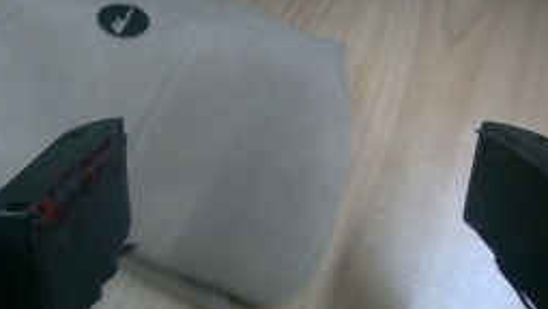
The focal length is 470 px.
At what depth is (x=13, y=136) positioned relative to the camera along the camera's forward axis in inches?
5.20

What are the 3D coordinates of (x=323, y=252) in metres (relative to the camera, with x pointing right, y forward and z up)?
(0.014, 0.136, -0.028)

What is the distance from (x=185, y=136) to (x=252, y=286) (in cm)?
5.1

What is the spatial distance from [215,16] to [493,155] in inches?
4.57

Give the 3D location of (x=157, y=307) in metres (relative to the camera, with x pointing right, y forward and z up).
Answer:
(-0.032, 0.128, -0.042)

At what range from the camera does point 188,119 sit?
152 mm

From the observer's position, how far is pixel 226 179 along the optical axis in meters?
0.145

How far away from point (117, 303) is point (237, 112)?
0.224ft

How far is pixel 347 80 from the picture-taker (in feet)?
0.541

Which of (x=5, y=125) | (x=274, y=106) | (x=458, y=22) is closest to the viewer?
(x=5, y=125)

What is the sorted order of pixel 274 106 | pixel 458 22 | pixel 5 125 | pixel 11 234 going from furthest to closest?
pixel 458 22
pixel 274 106
pixel 5 125
pixel 11 234

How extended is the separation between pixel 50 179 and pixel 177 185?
72 mm

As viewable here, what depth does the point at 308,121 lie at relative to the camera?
0.156m

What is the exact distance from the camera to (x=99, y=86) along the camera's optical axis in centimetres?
14.4

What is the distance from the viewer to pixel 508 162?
0.290 feet

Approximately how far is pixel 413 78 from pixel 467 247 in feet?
0.200

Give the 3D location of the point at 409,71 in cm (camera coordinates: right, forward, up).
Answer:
(4.8, 16.7, 3.0)

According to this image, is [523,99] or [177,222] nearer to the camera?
[177,222]

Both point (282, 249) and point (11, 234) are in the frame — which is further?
point (282, 249)

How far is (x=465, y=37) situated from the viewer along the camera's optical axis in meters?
0.175

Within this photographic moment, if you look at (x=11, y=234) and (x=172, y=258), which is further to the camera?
(x=172, y=258)

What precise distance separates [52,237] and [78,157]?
0.016 metres

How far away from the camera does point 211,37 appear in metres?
0.166
